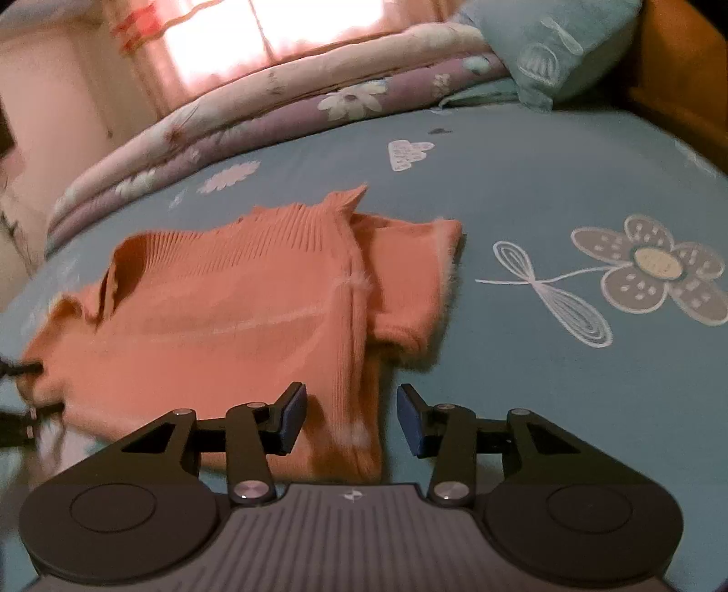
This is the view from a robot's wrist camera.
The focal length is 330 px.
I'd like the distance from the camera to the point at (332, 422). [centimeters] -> around 14.5 centimeters
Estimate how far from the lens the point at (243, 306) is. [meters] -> around 0.251 meters
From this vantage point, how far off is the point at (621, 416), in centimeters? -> around 13.3 centimeters
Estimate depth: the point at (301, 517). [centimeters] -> around 5.0 centimeters
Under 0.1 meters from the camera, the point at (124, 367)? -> no
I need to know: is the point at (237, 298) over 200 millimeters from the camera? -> yes
